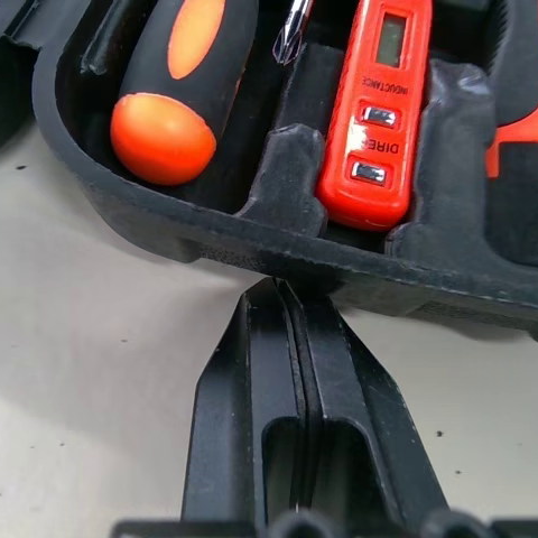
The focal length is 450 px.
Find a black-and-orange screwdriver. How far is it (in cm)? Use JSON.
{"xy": [191, 55], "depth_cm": 9.3}
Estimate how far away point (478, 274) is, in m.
0.08
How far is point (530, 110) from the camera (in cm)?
10.1
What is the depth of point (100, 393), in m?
0.09
